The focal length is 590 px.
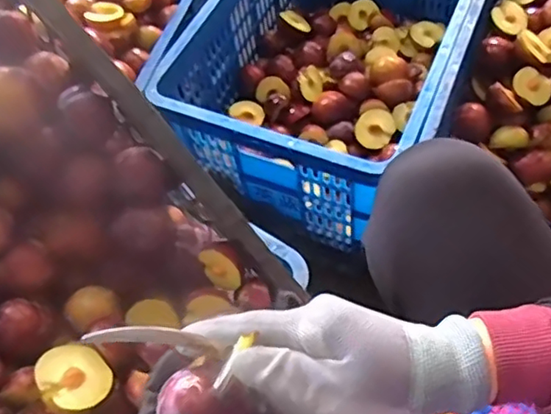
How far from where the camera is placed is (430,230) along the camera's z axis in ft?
1.636

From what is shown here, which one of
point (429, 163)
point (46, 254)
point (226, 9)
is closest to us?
point (429, 163)

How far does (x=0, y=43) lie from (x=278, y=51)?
0.604 m

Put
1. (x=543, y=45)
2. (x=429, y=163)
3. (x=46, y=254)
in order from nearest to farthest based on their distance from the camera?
1. (x=429, y=163)
2. (x=46, y=254)
3. (x=543, y=45)

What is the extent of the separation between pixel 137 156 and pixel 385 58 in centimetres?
55.6

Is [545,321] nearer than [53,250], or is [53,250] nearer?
[545,321]

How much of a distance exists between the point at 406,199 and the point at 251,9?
602 mm

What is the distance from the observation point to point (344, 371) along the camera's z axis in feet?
0.943

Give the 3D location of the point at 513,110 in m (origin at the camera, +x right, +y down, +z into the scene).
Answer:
(0.339, -0.137, 0.818)

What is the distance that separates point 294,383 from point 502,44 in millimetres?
718

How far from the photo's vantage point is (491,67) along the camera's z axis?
0.845 m

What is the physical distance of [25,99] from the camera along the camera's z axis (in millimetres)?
494

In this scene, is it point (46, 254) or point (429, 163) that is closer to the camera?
point (429, 163)

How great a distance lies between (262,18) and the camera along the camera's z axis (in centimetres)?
103.7

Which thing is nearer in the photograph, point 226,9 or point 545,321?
point 545,321

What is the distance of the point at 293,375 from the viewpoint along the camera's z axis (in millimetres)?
288

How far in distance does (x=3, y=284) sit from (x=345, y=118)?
0.588m

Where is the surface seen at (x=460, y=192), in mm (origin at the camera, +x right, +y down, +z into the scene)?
(157, -12, 488)

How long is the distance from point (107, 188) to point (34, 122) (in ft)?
0.259

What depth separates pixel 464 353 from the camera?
0.309 m

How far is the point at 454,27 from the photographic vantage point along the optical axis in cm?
81.1

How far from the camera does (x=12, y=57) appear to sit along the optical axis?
1.703ft

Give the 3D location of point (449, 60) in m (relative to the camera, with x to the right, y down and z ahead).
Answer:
(0.235, -0.197, 0.778)
